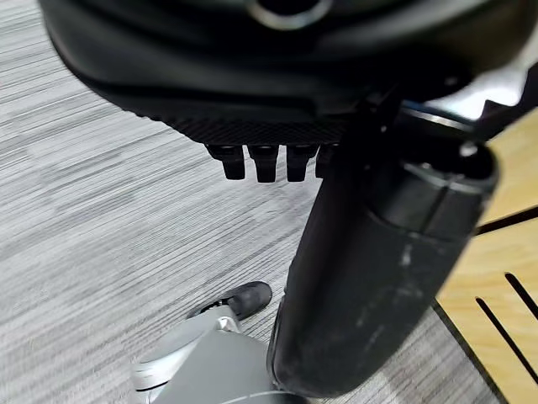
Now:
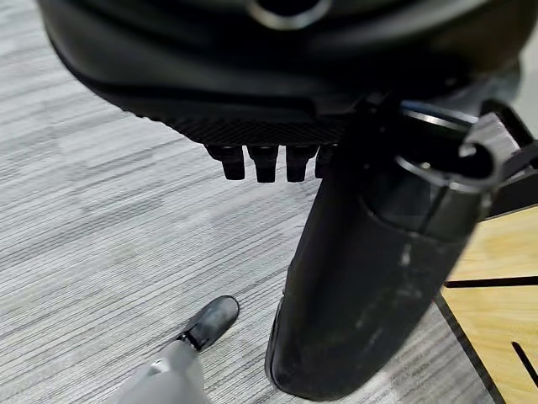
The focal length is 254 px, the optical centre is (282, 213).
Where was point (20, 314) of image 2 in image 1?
[0, 312]
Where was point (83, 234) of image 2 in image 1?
[57, 232]
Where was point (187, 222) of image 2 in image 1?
[158, 213]
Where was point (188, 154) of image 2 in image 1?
[155, 151]
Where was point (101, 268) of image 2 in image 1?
[76, 263]
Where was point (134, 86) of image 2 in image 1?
on the gripper
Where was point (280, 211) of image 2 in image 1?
[248, 196]
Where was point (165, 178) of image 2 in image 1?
[134, 174]
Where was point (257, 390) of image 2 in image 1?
hidden
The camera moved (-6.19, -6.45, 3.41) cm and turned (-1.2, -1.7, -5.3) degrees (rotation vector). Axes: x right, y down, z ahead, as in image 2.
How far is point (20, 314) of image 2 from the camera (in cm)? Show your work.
In image 1: (0, 312)
Lens distortion: too large to triangulate
Depth by eye ≈ 52.4 cm
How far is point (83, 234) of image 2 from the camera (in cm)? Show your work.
In image 1: (57, 232)
Lens distortion: small
Corrected for the turn = (57, 232) rotated by (1.2, 1.7, 5.3) degrees = (70, 206)
Parallax in y = 206 − 234 = -28 px
Pixels from centre = 206 − 213 = -7 px
Depth = (focal length × move down − pixels from centre × move ahead) ÷ parallax = (254 × (-6.45) − (-7) × 3.41) ÷ (-28) = (-1638.3 − (-23.87)) ÷ (-28) = -1614.43 ÷ (-28) = 57.7 cm
